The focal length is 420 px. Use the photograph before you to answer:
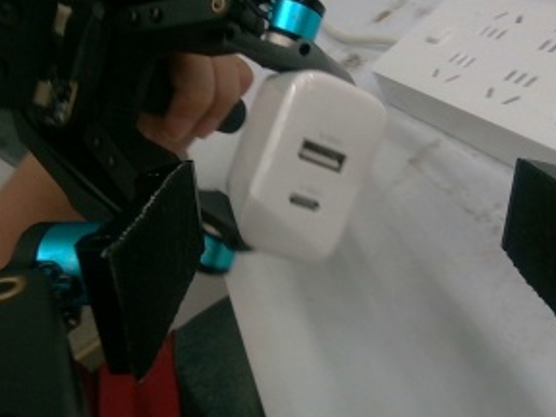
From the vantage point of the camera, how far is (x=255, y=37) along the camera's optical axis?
15.6cm

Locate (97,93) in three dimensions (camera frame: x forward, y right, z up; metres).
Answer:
(0.174, -0.071, 0.046)

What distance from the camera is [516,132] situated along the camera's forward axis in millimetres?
184

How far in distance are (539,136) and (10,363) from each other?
199 millimetres

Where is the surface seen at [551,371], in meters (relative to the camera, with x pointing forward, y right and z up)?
(0.147, 0.103, -0.061)

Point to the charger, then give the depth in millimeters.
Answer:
(307,174), 133 millimeters

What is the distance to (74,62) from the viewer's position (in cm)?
16.4

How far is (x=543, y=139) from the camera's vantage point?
17.3 cm

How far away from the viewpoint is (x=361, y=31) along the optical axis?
37.2 centimetres

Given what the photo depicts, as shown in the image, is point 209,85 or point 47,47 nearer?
point 47,47

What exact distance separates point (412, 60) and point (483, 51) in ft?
0.144

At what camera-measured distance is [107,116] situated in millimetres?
176

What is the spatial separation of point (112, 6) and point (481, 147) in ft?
0.615

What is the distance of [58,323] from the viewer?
0.064 meters

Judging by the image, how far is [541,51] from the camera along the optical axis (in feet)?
0.667

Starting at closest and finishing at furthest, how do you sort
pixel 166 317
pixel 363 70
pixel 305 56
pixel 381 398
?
pixel 166 317 < pixel 305 56 < pixel 381 398 < pixel 363 70

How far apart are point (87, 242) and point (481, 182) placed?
19.7cm

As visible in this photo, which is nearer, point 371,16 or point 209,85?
point 209,85
